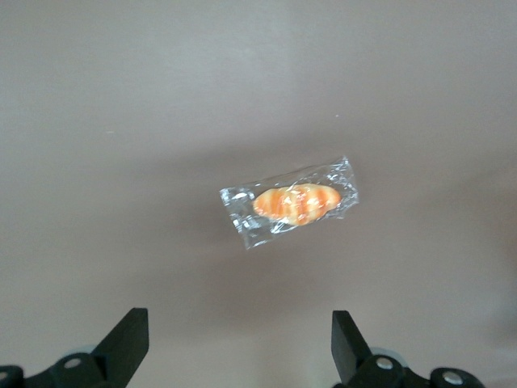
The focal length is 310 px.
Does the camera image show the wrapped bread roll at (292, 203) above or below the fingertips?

above

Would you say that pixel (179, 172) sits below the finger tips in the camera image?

no

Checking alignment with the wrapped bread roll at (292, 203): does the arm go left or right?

right

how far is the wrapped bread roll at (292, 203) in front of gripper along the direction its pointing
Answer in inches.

approximately 12.9 in

